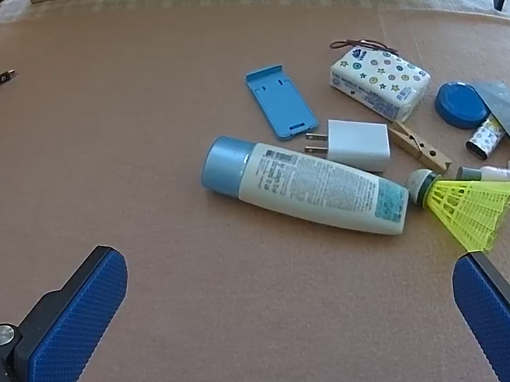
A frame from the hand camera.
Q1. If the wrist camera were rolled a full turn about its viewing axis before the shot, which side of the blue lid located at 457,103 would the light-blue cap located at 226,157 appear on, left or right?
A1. left

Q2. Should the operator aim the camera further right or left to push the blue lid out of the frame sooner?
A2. left

